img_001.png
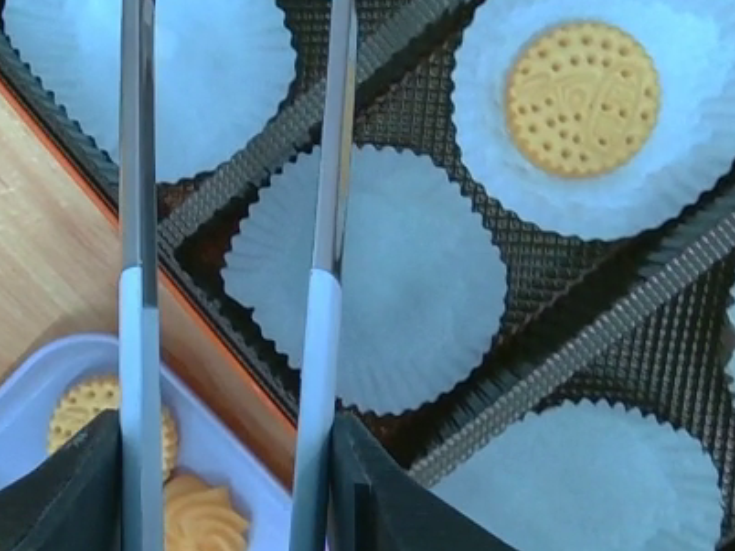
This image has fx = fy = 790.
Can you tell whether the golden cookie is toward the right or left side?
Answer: Right
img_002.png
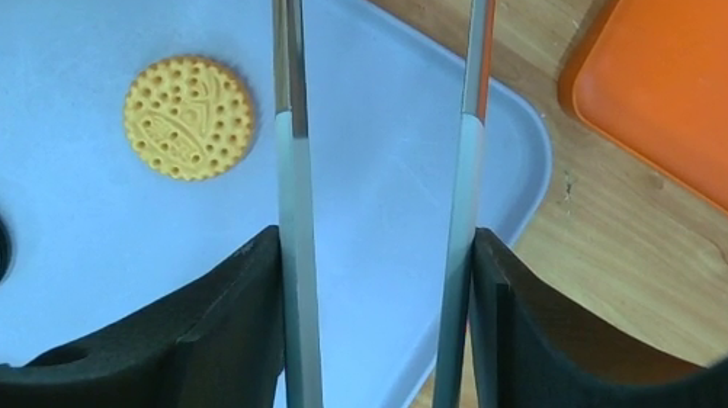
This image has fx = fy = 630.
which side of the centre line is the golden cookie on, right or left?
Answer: Left
